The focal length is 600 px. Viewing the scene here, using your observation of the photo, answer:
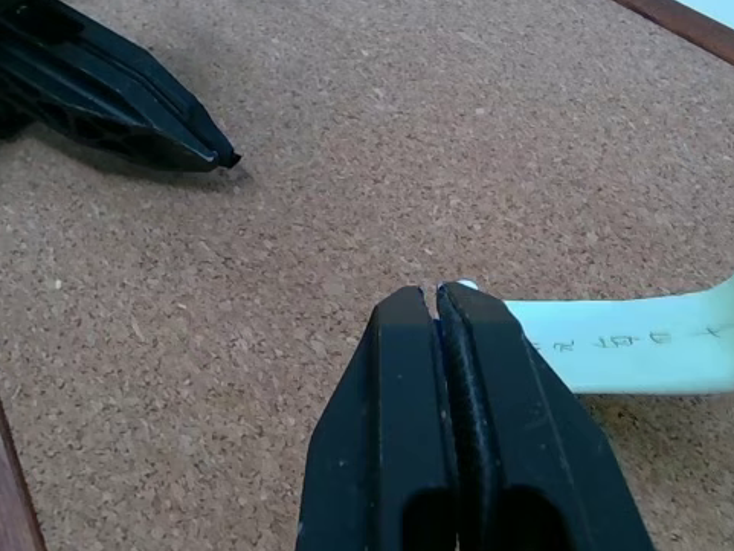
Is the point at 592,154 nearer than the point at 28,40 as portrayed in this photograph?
No

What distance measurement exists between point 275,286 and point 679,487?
0.10 m

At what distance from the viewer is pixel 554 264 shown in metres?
0.16

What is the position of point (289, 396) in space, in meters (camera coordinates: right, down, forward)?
(-0.018, 0.028, 0.140)

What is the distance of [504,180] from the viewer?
18.3 centimetres

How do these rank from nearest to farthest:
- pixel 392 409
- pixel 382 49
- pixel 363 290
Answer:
1. pixel 392 409
2. pixel 363 290
3. pixel 382 49

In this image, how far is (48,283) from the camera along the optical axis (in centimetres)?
16.1

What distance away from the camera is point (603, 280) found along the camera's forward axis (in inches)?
6.28

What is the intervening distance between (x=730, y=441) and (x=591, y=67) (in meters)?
0.14

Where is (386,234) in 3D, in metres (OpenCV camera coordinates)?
(0.006, -0.012, 0.170)

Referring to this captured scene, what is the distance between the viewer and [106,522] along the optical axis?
0.407ft

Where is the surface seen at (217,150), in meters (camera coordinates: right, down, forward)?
(-0.043, -0.036, 0.171)

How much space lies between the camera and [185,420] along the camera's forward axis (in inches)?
5.40

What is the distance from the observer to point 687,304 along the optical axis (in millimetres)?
140

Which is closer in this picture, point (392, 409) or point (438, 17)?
point (392, 409)

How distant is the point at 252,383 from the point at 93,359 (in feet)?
0.13

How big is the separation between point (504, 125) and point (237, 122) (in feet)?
0.29

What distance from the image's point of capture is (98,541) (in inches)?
4.80

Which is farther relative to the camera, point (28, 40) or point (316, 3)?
point (316, 3)

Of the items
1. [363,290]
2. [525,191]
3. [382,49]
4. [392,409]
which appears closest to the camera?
[392,409]

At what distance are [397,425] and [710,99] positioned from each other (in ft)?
0.66

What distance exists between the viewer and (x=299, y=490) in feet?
0.42

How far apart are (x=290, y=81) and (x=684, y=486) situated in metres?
0.17
